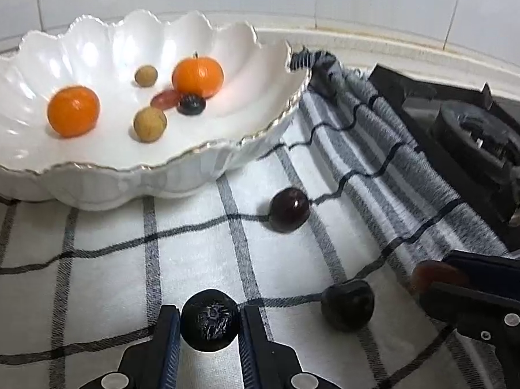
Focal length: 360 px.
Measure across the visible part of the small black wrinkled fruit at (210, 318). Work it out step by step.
Physical size ≈ 2.3 cm
Opposite edges: (210, 289), (210, 353)
Apparent size = 353 - 289 = 64 px
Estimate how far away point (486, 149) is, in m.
0.241
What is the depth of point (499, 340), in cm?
9.3
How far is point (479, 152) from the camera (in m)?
0.217
